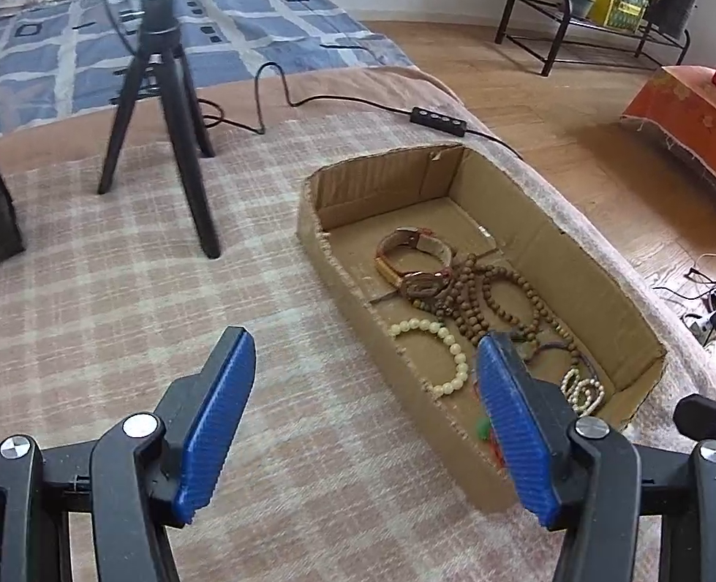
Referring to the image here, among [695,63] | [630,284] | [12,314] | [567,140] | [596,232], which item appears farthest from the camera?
[695,63]

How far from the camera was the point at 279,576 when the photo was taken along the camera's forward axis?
0.692 ft

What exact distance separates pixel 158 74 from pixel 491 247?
30.5cm

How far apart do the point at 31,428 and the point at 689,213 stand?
5.215ft

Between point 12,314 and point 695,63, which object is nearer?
point 12,314

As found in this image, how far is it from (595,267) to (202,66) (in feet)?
1.846

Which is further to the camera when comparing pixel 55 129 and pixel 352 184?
pixel 55 129

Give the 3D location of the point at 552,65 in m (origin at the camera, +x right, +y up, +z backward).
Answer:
(0.805, 0.897, -1.552)

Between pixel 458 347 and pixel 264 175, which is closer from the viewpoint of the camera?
pixel 458 347

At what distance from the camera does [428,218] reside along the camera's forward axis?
0.395 metres

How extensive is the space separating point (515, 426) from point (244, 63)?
24.87 inches

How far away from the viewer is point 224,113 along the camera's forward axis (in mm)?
461

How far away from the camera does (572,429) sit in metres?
0.079

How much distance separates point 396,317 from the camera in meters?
0.327

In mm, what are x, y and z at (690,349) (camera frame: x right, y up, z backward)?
(321, -70, -350)

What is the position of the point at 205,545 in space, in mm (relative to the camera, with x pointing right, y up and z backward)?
(-83, -145, -213)

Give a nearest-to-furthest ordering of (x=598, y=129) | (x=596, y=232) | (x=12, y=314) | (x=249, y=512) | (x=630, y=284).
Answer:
(x=249, y=512) → (x=12, y=314) → (x=630, y=284) → (x=596, y=232) → (x=598, y=129)

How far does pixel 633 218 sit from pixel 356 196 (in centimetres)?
103.1

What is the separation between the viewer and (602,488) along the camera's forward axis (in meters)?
0.063

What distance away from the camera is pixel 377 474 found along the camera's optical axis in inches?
10.14

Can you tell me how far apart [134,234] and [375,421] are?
0.784 feet

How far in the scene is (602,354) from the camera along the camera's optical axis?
31.9cm

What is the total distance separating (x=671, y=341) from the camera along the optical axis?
0.350 meters
